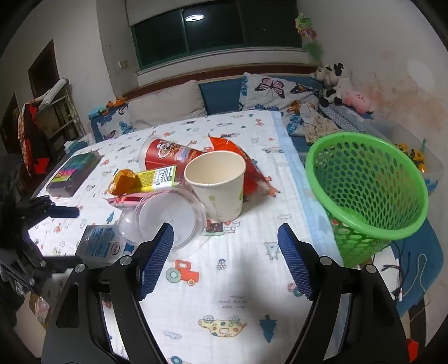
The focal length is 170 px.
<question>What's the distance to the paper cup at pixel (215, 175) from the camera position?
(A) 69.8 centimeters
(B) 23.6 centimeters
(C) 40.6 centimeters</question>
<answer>B</answer>
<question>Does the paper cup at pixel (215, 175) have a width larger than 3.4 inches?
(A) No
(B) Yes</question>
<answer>A</answer>
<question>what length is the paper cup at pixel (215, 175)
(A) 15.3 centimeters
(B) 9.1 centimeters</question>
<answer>B</answer>
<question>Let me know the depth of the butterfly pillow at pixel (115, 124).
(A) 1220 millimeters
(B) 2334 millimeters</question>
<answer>A</answer>
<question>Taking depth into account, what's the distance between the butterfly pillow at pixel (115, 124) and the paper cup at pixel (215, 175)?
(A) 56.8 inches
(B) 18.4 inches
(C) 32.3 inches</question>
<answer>A</answer>
